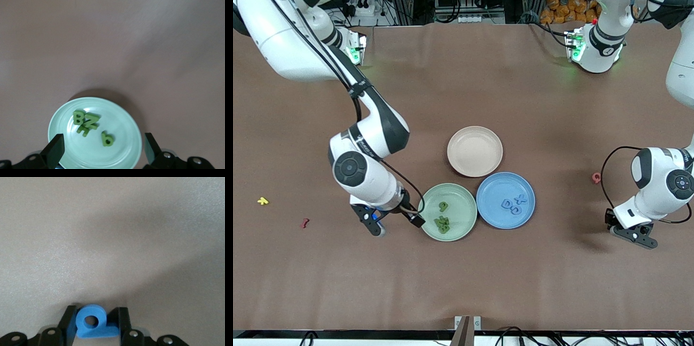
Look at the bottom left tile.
the spot at (81, 216) depth estimate = 16 centimetres
Distance (the chunky blue letter located at (92, 323), the spot at (198, 340)) = 9 centimetres
distance between the spot at (81, 216) and the spot at (166, 214) = 7 centimetres
range to the chunky blue letter located at (92, 323) = 16 centimetres
the spot at (198, 340) camera distance = 16 centimetres
the spot at (166, 214) camera range = 15 centimetres
distance from camera to the spot at (167, 197) = 15 centimetres
